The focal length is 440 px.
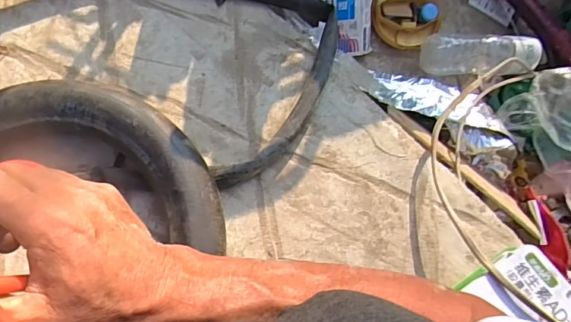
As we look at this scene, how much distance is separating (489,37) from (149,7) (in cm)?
57.5

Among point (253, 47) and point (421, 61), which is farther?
point (421, 61)

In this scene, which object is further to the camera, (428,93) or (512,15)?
(512,15)

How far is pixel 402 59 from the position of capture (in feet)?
2.592

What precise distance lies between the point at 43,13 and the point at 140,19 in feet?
0.502

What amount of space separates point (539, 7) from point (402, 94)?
0.303 m

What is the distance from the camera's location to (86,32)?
0.633 meters

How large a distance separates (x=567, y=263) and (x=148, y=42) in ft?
2.388

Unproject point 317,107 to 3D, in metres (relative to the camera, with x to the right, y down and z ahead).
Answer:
(0.045, -0.078, 0.635)

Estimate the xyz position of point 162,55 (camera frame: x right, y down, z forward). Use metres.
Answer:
(-0.186, -0.159, 0.637)

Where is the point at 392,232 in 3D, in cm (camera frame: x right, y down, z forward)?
(13.6, 9.2, 58.4)

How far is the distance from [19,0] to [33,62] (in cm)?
11.5

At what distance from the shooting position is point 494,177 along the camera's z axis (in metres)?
0.821

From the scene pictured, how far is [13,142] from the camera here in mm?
513

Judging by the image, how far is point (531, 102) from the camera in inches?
29.70

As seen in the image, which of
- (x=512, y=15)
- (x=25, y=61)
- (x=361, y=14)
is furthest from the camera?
(x=512, y=15)

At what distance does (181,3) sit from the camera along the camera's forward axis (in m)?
0.663

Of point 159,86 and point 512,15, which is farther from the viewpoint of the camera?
point 512,15

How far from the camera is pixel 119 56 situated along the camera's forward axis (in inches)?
24.90

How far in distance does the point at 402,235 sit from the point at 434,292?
0.245 m

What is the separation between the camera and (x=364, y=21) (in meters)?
0.747

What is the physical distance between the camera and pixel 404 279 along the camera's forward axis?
1.128ft

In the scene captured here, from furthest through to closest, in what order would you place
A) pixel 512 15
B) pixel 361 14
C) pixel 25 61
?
1. pixel 512 15
2. pixel 361 14
3. pixel 25 61
